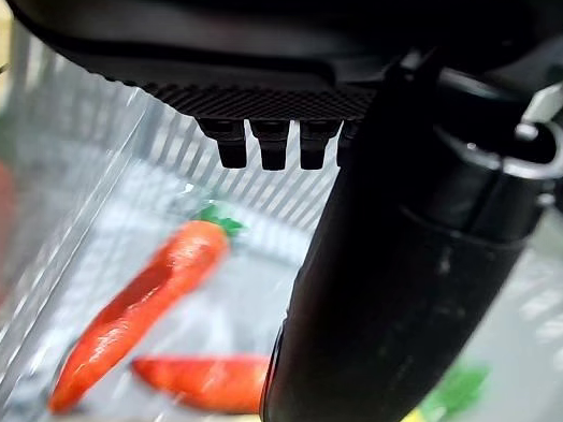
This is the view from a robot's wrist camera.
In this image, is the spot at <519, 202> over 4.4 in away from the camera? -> no
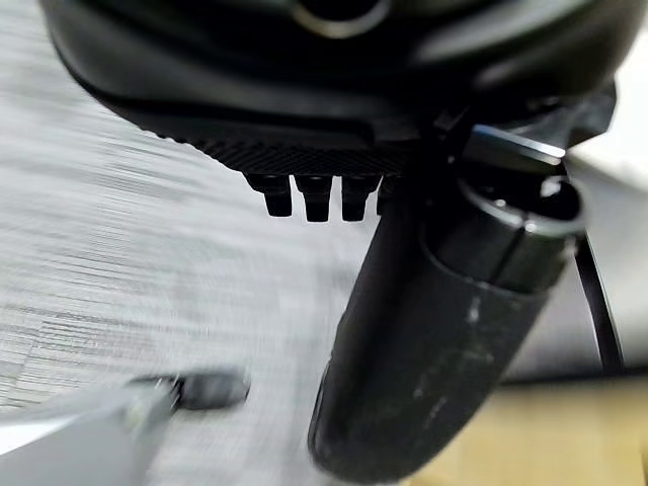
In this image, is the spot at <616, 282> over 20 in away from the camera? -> yes
